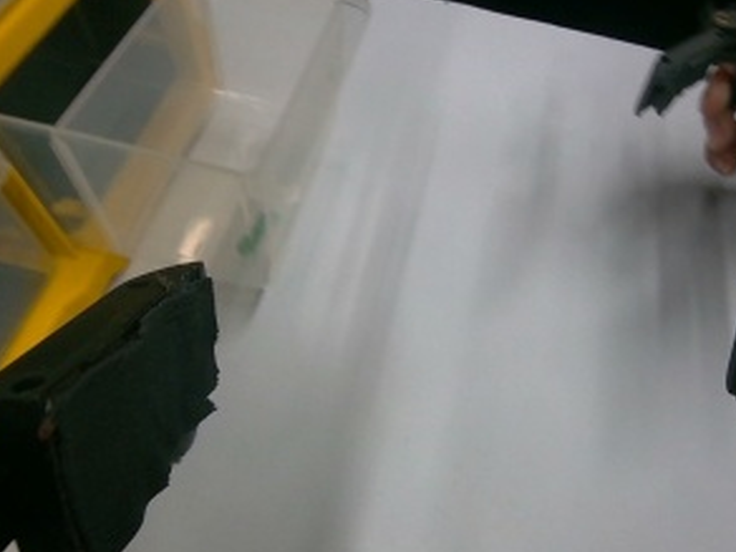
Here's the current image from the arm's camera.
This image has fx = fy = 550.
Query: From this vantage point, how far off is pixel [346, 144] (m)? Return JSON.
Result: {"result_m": 0.326}
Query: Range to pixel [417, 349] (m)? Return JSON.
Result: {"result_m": 0.262}
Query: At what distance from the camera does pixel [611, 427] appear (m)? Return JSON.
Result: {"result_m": 0.246}
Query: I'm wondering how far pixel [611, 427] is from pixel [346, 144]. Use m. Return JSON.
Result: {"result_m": 0.210}
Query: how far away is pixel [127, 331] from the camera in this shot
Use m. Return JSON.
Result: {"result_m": 0.073}
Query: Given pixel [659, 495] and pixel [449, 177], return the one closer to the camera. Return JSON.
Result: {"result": "pixel [659, 495]"}
